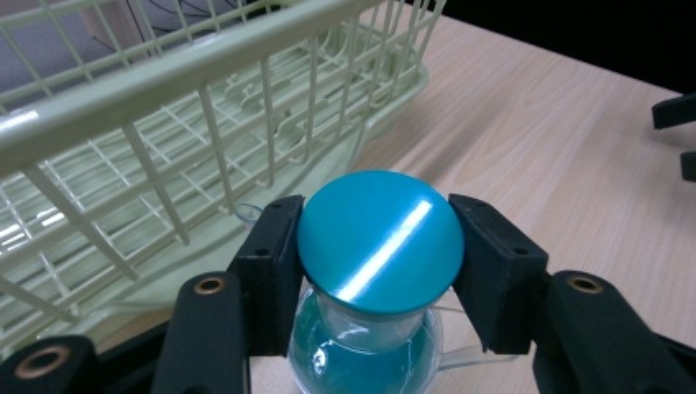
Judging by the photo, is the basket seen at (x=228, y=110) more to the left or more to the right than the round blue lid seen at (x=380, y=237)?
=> left
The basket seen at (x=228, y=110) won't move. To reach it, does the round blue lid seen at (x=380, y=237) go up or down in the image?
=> up
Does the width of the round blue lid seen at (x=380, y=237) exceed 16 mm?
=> yes
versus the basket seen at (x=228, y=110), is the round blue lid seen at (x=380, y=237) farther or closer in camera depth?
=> closer
